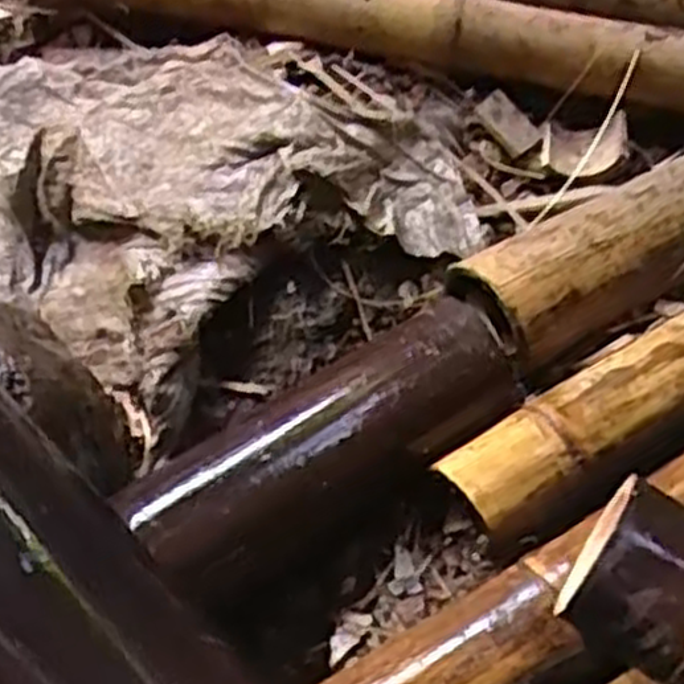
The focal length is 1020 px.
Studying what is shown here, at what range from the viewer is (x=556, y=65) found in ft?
2.395

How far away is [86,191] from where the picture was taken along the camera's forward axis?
68.0 cm

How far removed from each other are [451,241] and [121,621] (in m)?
0.366

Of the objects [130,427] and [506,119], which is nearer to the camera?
[130,427]

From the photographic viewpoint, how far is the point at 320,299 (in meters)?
0.644

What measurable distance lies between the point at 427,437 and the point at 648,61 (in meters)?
0.334

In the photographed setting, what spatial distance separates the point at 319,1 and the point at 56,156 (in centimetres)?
22.2

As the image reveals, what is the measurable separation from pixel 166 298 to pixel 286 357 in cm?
8.3

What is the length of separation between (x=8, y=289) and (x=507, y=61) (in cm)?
39.2

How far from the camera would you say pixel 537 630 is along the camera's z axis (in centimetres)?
50.1

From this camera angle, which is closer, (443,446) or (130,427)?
(443,446)

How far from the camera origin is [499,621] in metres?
0.513

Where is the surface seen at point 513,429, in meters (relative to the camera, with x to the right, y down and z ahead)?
(0.096, 0.049, 0.571)

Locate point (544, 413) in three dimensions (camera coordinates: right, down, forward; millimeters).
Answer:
(113, 40, 571)

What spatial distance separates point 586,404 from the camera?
57.2cm

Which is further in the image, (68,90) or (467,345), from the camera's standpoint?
(68,90)

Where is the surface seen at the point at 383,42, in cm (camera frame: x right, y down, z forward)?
(3.0, -22.1, 74.9)

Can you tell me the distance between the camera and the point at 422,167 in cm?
68.7

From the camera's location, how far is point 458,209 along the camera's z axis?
68.4 cm

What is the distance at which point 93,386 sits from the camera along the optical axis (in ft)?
2.069

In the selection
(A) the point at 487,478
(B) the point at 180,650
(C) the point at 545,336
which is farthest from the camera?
(C) the point at 545,336

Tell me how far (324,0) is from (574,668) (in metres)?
0.493

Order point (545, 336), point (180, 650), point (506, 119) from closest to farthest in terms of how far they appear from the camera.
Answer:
point (180, 650), point (545, 336), point (506, 119)
